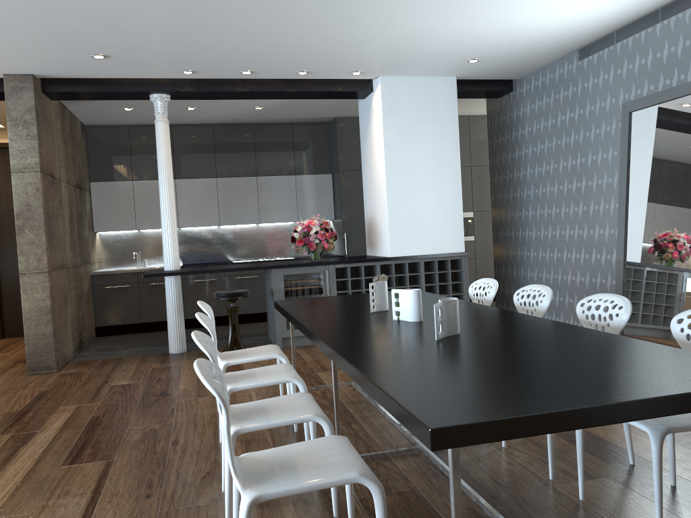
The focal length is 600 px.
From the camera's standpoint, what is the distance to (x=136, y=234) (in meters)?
9.11

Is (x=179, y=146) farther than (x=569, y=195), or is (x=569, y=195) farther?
(x=179, y=146)

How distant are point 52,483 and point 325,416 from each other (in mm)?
1642

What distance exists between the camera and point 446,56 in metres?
6.18

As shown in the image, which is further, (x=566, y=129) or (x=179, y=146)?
(x=179, y=146)

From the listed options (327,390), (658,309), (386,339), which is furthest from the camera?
(658,309)

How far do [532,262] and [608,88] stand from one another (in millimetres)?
2299

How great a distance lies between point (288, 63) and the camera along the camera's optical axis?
20.0 feet

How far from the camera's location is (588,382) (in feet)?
6.13

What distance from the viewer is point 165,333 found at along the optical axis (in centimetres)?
828

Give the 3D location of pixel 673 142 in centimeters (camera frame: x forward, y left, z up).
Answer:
(496, -271, 96)

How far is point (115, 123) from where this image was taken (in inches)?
337

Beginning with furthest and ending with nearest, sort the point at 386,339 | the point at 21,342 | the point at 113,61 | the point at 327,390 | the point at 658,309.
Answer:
the point at 21,342
the point at 113,61
the point at 658,309
the point at 327,390
the point at 386,339

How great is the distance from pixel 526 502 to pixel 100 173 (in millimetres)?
7732

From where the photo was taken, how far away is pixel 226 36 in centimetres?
516

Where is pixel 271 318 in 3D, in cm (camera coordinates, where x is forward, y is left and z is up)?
(701, 87, -70)

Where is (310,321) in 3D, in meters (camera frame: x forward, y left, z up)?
(3.54, 0.21, -0.37)

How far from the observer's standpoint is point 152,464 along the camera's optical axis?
133 inches

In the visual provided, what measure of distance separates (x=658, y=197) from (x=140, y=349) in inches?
225

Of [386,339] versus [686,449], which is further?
[686,449]

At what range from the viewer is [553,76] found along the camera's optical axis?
21.7 ft

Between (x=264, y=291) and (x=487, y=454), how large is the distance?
5934 mm

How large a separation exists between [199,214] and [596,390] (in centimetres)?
783
